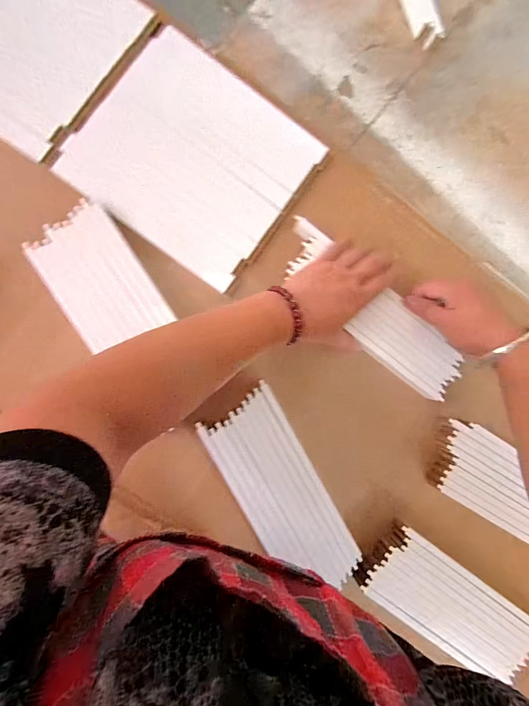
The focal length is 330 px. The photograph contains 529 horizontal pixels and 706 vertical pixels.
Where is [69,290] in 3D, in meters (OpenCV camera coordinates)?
(-0.209, -0.067, 0.353)

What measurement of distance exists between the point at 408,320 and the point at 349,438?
165 mm

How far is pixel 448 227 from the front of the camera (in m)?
0.438

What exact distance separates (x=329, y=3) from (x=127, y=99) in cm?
29.5

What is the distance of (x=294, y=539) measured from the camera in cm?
38.1

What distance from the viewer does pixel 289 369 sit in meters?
0.399

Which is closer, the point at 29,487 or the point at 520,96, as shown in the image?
the point at 29,487

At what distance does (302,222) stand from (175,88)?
216mm

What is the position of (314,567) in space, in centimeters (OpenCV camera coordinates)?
(5.7, 24.6, 38.0)

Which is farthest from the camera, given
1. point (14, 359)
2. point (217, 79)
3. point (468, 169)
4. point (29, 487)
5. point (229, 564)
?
point (468, 169)

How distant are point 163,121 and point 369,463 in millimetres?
484

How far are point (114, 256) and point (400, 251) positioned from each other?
341 millimetres

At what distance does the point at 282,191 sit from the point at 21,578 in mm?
408

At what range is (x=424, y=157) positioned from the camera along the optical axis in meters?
0.434

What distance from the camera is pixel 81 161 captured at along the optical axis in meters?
0.366

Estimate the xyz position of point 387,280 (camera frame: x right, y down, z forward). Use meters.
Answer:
(0.138, -0.082, 0.374)

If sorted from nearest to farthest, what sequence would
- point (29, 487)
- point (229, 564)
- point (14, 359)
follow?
point (29, 487) → point (229, 564) → point (14, 359)

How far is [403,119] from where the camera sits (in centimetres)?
43.2

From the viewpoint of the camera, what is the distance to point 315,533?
0.384 meters

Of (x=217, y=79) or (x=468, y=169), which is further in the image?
(x=468, y=169)

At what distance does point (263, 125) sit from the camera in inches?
15.64

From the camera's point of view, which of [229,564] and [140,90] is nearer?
[229,564]

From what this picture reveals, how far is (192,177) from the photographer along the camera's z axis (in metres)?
0.391
